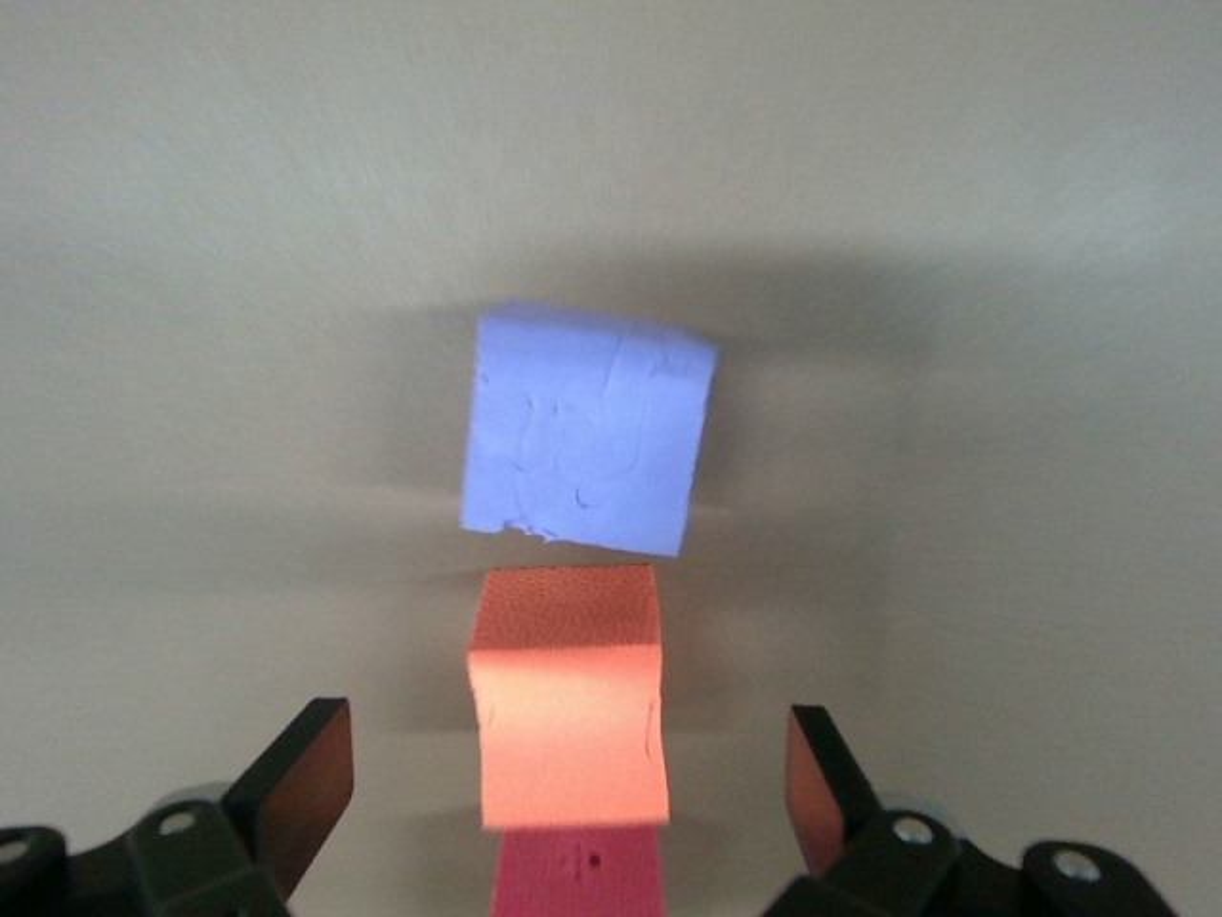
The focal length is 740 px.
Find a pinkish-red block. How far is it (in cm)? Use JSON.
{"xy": [573, 875], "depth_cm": 26.5}
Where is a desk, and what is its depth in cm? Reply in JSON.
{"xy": [993, 249], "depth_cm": 24.5}
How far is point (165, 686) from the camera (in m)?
0.279
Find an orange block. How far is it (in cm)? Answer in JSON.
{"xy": [569, 717], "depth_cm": 22.1}
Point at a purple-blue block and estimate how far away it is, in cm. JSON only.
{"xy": [589, 430], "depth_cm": 19.6}
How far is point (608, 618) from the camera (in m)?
0.233
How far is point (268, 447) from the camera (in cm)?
25.5
